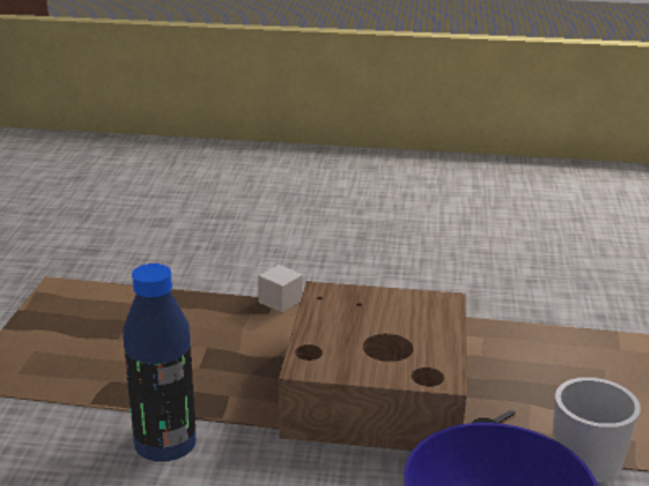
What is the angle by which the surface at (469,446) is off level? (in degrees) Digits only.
59
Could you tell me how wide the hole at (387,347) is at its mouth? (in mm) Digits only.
44
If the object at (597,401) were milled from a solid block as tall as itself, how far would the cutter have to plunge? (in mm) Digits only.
53
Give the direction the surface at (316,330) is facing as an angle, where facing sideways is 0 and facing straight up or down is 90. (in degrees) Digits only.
90
